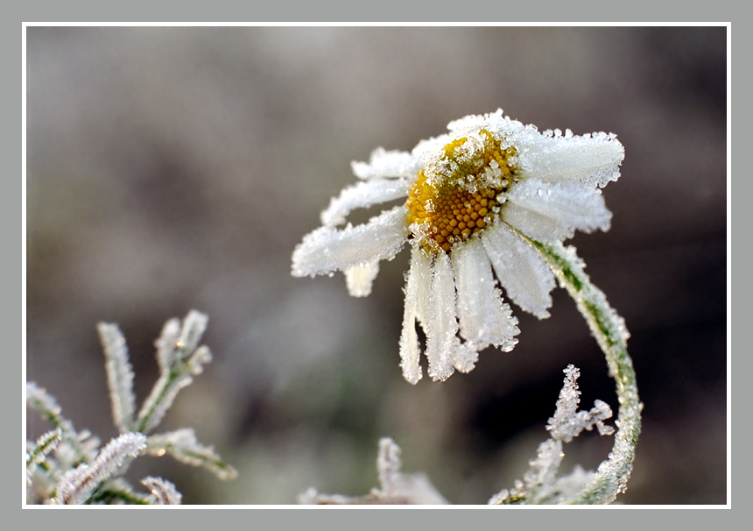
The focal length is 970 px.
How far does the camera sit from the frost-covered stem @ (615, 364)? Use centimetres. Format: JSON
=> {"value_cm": 8.4}
